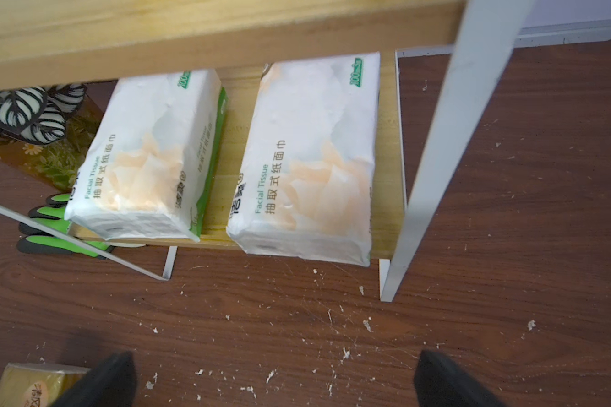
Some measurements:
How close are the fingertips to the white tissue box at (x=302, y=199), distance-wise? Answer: 10.5 cm
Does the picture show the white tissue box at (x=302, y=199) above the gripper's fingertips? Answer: yes
